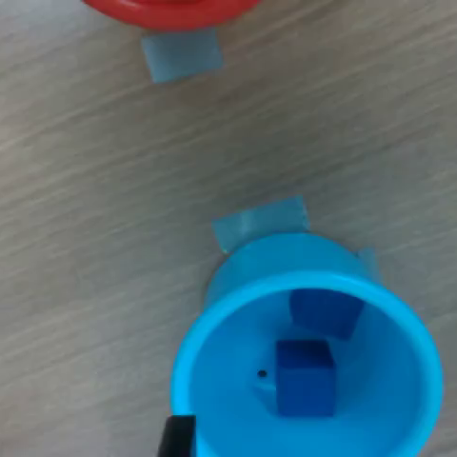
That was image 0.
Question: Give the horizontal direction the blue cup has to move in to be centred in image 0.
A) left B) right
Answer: A)

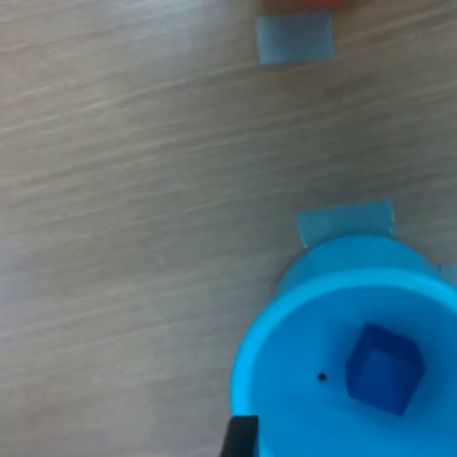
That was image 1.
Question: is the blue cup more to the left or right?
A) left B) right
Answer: B)

